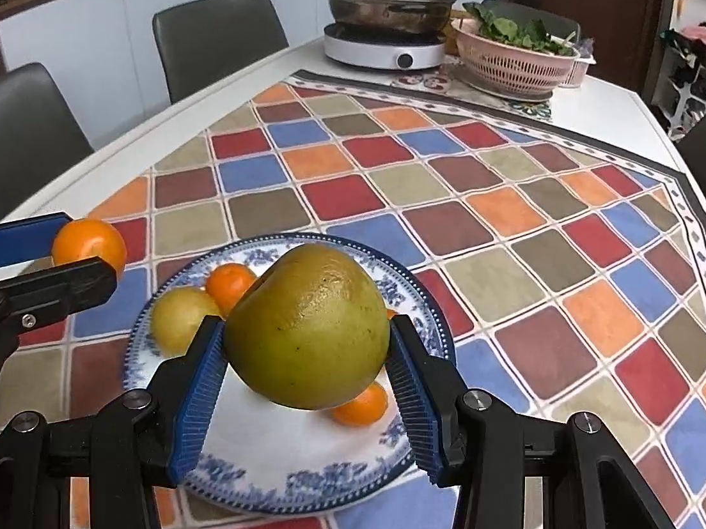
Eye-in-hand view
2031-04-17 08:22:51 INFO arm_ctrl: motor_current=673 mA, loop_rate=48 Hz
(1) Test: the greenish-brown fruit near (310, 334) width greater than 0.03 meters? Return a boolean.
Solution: True
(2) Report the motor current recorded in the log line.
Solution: The recorded motor current is 673 mA.
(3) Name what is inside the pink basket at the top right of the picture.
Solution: Leafy greens
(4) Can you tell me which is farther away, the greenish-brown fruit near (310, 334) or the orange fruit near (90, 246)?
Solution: The orange fruit.
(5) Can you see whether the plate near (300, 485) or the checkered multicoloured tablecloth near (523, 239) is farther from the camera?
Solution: The checkered multicoloured tablecloth.
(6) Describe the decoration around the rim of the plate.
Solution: The rim has a blue floral pattern on a white background.
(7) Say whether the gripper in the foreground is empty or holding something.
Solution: The gripper is holding a large round green fruit between its jaws.
